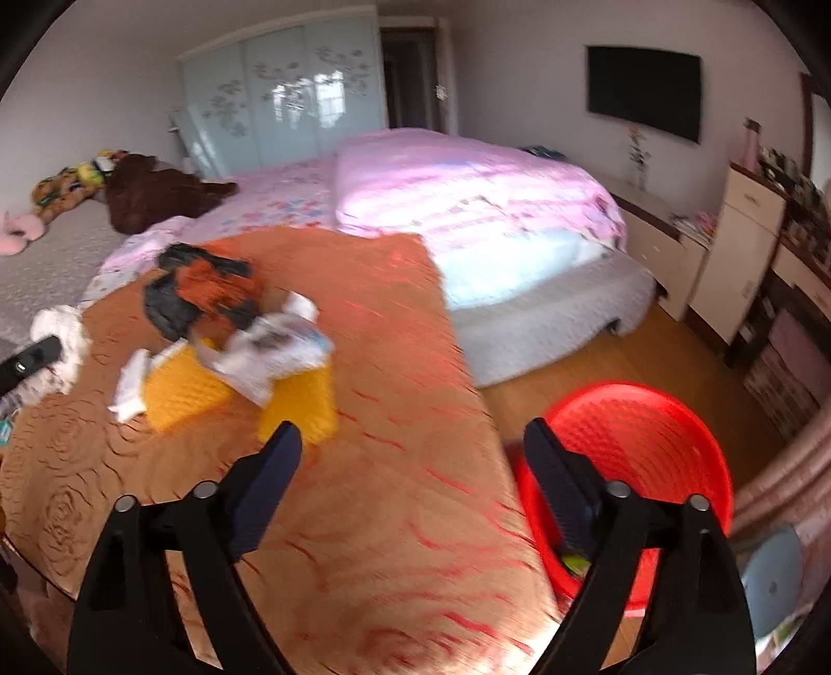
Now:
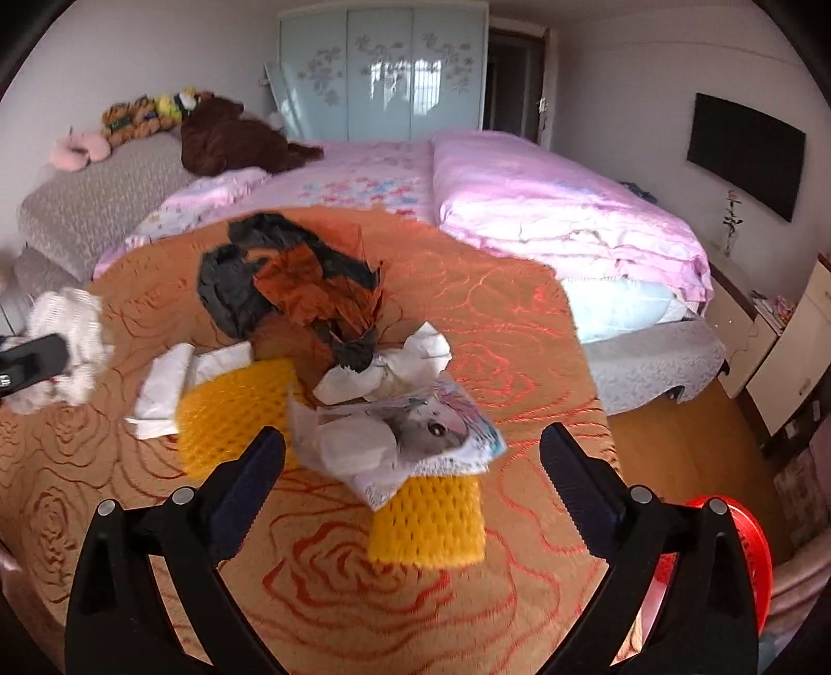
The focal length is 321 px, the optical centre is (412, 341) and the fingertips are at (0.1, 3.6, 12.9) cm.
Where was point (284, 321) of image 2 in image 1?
[206, 321]
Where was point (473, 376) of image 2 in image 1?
[336, 321]
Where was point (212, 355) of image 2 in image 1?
[160, 354]
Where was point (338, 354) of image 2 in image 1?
[231, 319]
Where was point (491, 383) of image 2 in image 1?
[349, 323]
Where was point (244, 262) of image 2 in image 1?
[172, 285]
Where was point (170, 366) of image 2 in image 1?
[134, 367]
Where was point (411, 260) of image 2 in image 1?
[295, 256]
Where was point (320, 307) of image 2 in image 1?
[213, 291]
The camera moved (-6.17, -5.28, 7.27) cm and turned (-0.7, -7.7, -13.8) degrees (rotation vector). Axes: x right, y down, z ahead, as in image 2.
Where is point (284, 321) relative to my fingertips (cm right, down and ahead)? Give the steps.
Same point in image 1: (206, 321)
Lens distortion: too large to triangulate
Estimated depth ~ 23.1 cm
Right of the camera ~ -9.8 cm
Down from the camera ~ -1.5 cm
From the fingertips = (right, down, depth) - fingertips = (-9.8, -1.5, 23.1) - (0.1, 3.6, 12.9) = (-9.9, -5.1, 10.2) cm
Would the fingertips close on that exact spot? no
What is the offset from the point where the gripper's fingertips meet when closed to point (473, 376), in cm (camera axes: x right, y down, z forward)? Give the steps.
Same point in image 1: (336, 321)
Lens distortion: small
Corrected for the turn = (336, 321) rotated by (0.7, 7.7, 13.8) degrees = (387, 305)
Disparity in x = 387 - 473 = -86 px
Pixels from centre = 387 - 412 = -25 px
Depth = (focal length * move right - pixels from centre * move ahead) / disparity = (321 * (-6.17) - (-25) * 7.27) / (-86) = (-1980.57 - (-181.75)) / (-86) = -1798.82 / (-86) = 20.9 cm
Right of the camera = (x - centre x) * depth / focal length = (473 - 412) * 20.9 / 321 = 4.0 cm
Down from the camera = (y - centre y) * depth / focal length = (376 - 341) * 20.9 / 321 = 2.3 cm
From the fingertips = (right, down, depth) - fingertips = (4.0, 2.3, 20.9) - (0.1, 3.6, 12.9) = (3.9, -1.3, 8.0) cm
Would the fingertips close on that exact spot? no
